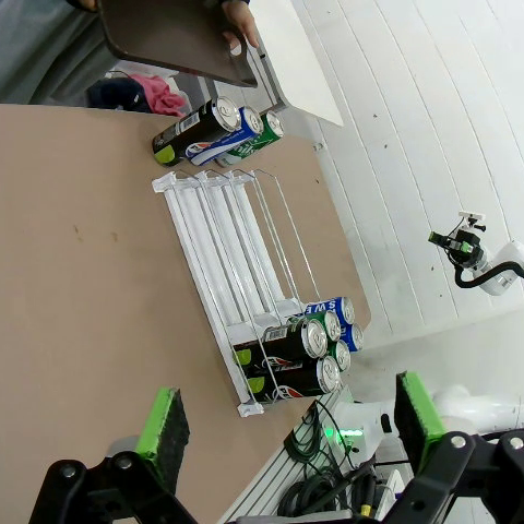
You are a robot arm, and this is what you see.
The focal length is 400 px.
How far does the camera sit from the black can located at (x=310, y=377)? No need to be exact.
around 53 centimetres
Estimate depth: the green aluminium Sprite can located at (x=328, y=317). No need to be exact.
around 61 centimetres
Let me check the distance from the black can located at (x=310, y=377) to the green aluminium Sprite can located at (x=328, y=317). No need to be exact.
around 11 centimetres
